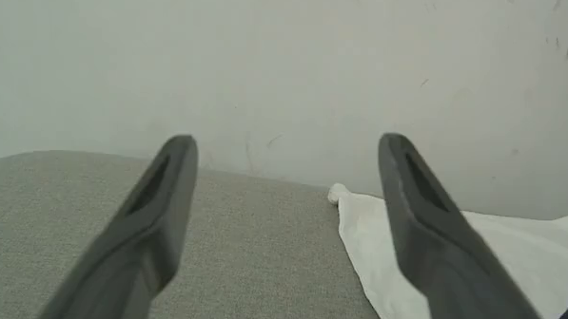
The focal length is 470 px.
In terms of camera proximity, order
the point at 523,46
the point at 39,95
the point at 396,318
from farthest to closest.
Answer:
the point at 39,95
the point at 523,46
the point at 396,318

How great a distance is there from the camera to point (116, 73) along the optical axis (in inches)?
26.46

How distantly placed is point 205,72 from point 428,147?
336 mm

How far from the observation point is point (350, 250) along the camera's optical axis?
447 millimetres

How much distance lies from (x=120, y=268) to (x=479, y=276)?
54mm

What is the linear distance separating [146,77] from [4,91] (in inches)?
8.84

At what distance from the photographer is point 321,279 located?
0.41m

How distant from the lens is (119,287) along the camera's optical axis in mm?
74

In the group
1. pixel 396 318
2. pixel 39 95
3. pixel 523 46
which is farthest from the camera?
pixel 39 95

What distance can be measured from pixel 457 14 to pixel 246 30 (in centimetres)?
28.0

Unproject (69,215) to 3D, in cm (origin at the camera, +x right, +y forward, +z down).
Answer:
(-20.2, 46.3, 5.3)

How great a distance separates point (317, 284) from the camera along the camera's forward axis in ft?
1.32

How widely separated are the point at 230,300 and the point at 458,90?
16.82 inches

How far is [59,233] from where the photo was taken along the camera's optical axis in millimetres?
435

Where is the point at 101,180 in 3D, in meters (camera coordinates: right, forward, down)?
(-0.203, 0.538, 0.023)

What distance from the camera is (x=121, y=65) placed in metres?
0.67

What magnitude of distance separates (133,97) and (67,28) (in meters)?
0.13

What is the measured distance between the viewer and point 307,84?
65.0 centimetres

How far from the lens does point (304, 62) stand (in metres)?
0.64

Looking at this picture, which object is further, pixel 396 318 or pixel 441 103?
pixel 441 103

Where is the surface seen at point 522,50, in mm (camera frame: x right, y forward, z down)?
(318, 595, -142)

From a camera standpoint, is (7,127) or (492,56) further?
(7,127)

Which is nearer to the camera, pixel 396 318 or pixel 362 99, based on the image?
pixel 396 318
